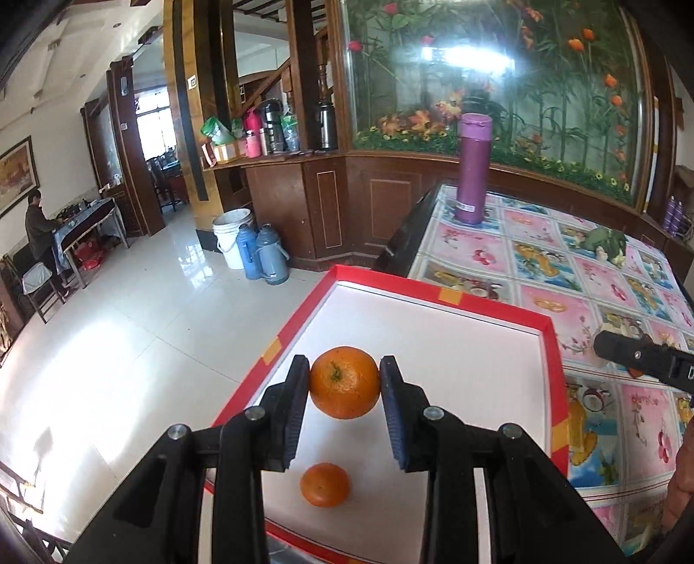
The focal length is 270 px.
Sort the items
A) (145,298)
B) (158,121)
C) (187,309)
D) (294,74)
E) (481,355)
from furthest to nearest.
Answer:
(158,121), (145,298), (187,309), (294,74), (481,355)

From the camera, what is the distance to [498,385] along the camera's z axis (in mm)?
203

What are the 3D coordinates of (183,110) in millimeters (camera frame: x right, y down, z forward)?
(-1173, -1333, 1345)

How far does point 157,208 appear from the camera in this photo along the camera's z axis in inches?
105.31

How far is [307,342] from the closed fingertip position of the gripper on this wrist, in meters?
0.124

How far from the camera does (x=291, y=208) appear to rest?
4.853 ft

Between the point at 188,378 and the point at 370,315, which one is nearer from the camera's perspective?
the point at 370,315

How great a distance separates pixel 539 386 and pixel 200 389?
1.257 metres

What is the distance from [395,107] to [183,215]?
3.139 meters

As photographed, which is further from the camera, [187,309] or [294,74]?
[187,309]

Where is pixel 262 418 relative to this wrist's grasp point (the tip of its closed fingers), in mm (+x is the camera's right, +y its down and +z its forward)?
(-25, 4, -57)

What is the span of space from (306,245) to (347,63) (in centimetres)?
111.4

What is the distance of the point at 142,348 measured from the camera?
4.099 feet

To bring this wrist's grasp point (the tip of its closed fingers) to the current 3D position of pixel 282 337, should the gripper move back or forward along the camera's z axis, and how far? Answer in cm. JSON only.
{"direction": "forward", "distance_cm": 9.6}

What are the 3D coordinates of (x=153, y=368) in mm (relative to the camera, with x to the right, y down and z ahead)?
(-1034, 409, 1135)

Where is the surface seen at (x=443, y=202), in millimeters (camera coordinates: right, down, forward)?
(221, -201, 542)

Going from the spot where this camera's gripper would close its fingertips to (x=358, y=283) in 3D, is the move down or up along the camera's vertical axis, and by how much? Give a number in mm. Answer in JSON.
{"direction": "up", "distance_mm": 46}

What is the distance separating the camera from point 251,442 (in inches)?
2.50

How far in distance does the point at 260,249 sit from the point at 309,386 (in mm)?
1491

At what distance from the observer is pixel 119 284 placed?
1.861 m

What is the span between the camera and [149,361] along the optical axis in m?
1.174

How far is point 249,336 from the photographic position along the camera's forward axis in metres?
1.308

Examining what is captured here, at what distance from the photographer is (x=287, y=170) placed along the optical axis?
51.97 inches

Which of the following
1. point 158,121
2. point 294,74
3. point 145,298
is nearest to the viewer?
point 294,74

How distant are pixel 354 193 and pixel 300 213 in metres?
0.324

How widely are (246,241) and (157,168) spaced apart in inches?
117.51

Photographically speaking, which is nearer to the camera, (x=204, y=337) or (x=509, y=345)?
(x=509, y=345)
